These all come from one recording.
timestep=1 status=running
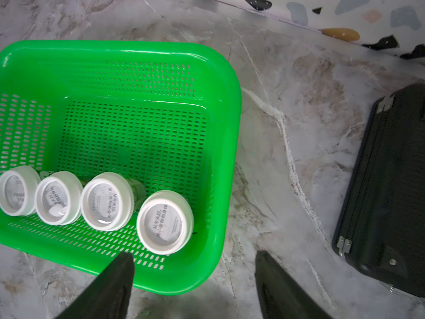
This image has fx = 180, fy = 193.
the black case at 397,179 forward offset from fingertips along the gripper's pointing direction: 99 mm
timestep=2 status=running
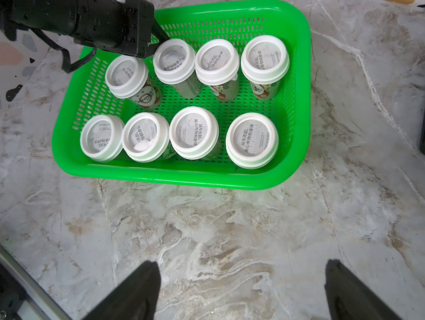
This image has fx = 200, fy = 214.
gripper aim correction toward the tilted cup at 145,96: 175 mm to the left, then 14 mm up
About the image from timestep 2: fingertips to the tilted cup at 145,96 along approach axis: 299 mm
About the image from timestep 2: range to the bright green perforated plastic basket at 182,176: 251 mm
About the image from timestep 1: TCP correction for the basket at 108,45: 111 mm to the left, then 106 mm up
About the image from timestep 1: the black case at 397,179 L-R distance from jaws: 216 mm to the right
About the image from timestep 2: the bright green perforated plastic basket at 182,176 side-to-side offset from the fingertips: 76 mm to the left
